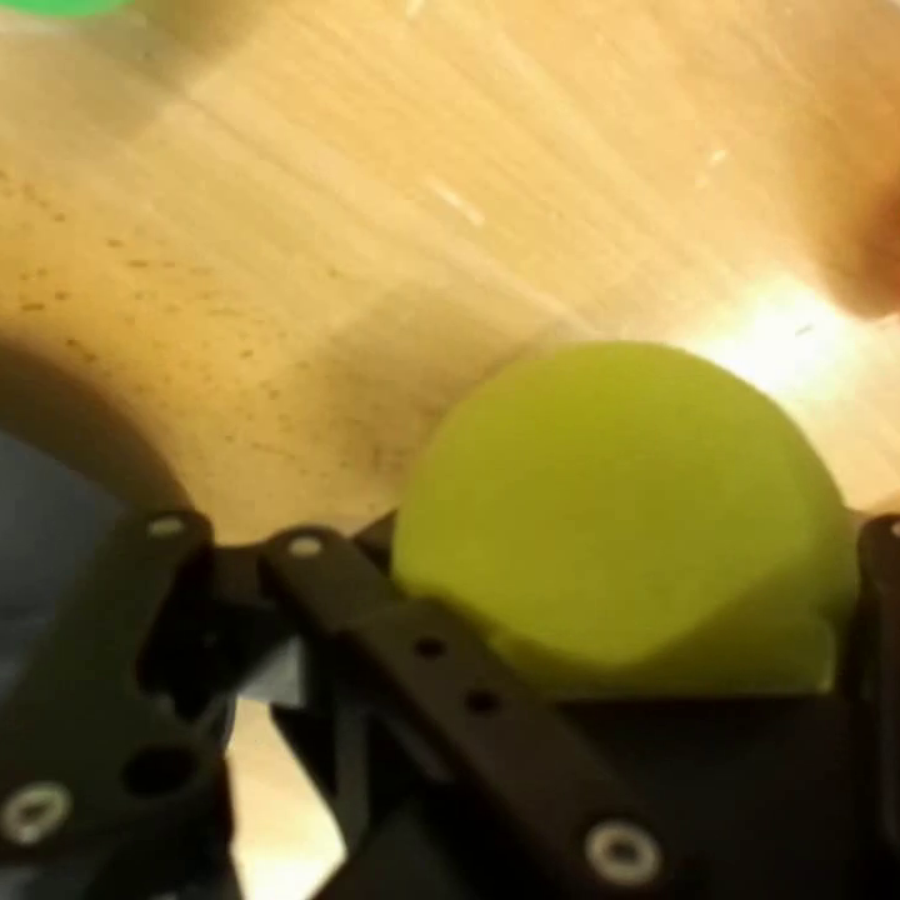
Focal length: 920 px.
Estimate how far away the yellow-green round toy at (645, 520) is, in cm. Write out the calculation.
Physical size ~ 5.7 cm
Edge pixels: (396, 520), (853, 520)
Size in the image = 853 - 396 = 457 px
Depth = focal length * physical size / size in the image = 920 * 5.7 / 457 = 11.5 cm
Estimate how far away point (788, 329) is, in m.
0.240
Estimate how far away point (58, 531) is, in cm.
26.5
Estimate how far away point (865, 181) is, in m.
0.219
